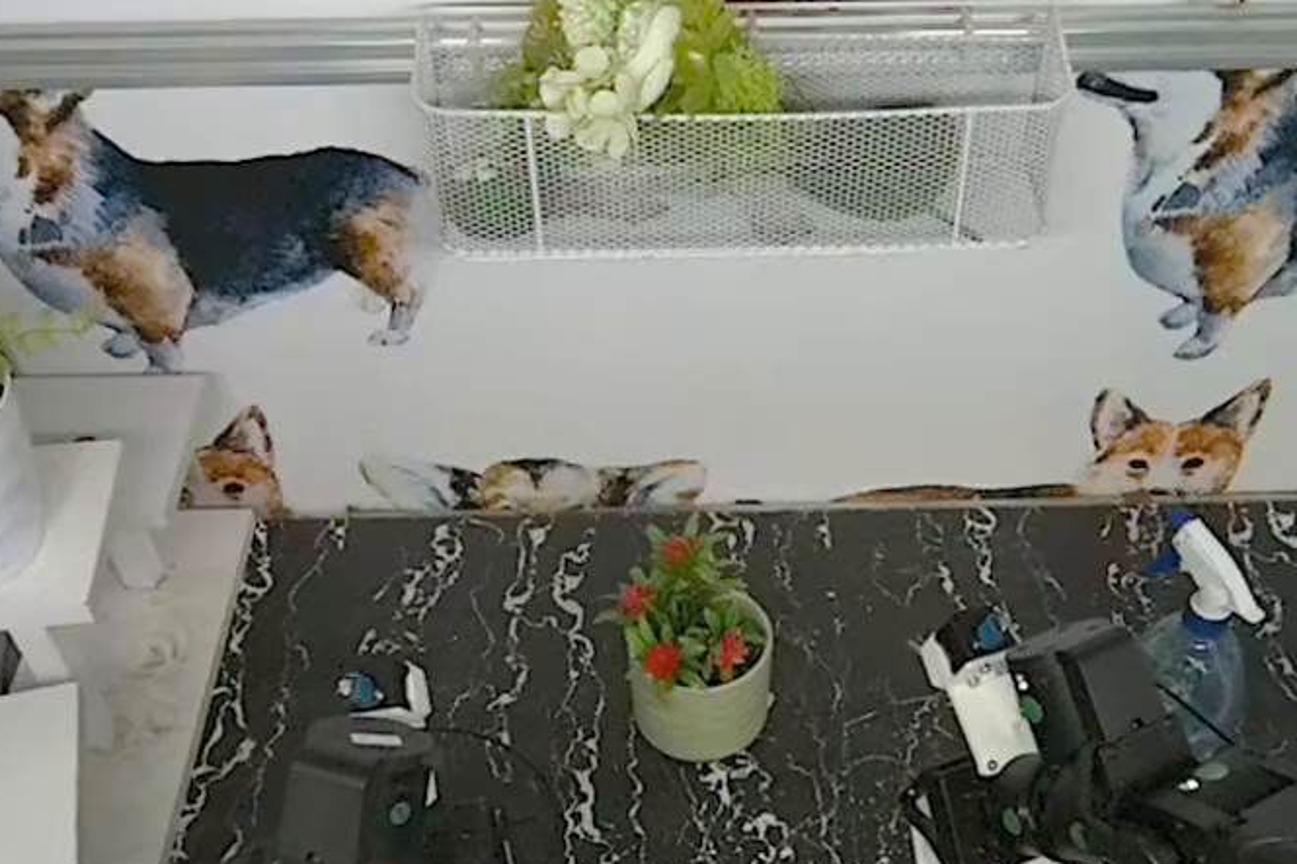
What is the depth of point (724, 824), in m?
1.05
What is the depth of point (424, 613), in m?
1.18
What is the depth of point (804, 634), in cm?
116.1
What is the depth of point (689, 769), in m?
1.07
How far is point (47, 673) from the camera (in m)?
1.00
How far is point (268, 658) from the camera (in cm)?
114.9
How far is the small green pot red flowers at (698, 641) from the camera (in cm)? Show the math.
Opposite edges: (625, 641), (771, 641)
Actual size ~ 10.3 cm
Size in pixels = 771 - 625 = 146 px
Focal length ~ 1460 px
Depth = focal length * actual size / size in pixels = 1460 * 10.3 / 146 = 103.0 cm
